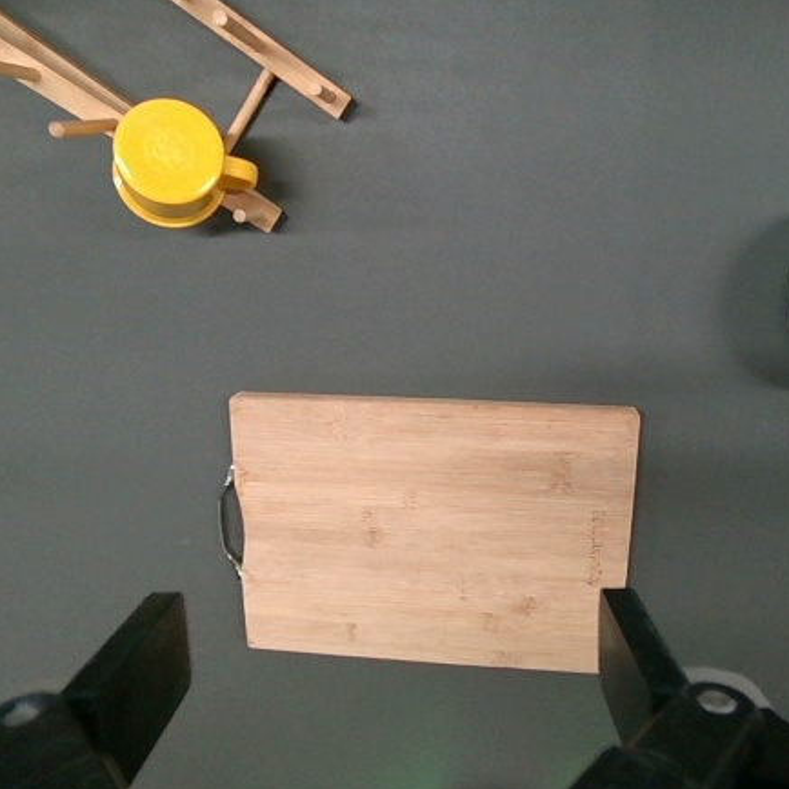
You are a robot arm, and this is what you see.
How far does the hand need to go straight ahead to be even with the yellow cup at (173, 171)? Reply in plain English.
Something like 29.6 centimeters.
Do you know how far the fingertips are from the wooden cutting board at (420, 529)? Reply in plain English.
About 43.3 centimeters.
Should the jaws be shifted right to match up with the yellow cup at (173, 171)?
No
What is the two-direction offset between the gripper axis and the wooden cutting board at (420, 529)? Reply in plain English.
You'd move 0.6 centimeters left and 10.9 centimeters down.
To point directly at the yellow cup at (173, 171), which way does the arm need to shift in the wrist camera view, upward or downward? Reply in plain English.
Up in the wrist-cam view.
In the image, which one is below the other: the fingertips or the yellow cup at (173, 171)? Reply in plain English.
In the image, the fingertips are below the yellow cup at (173, 171).
